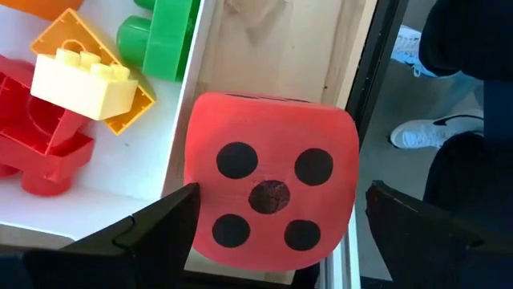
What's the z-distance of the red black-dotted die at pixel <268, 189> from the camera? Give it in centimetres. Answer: 11.1 cm, roughly.
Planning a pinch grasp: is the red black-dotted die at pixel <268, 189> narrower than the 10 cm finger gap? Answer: yes
